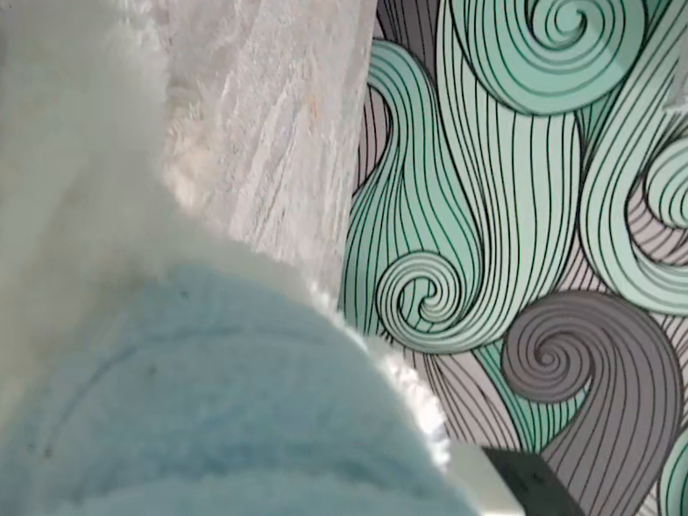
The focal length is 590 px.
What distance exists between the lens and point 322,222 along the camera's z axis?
2.011 feet

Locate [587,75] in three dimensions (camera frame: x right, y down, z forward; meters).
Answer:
(0.239, -0.170, 0.704)

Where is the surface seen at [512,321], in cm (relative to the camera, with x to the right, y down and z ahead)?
(18.3, 7.3, 73.2)

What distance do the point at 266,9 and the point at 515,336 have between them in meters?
0.458

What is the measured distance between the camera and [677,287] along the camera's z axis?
27.11 inches

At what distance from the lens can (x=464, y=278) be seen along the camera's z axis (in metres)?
0.745

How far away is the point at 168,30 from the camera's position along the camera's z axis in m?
0.332

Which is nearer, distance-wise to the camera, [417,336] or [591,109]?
[591,109]

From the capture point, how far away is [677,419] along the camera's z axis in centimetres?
69.1

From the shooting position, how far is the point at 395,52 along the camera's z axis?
753mm

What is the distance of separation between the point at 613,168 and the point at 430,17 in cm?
25.1

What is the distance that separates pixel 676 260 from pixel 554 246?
109mm

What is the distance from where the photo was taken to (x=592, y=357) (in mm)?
711

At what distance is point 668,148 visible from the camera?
0.687 meters

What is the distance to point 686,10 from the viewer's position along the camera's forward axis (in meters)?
0.678

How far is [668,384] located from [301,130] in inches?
18.22

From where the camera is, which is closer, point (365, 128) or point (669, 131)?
point (669, 131)

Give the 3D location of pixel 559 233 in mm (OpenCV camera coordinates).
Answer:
(223, -19, 716)

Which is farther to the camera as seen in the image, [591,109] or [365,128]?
[365,128]

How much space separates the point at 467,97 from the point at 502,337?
259 mm

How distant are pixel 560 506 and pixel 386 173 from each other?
0.596m
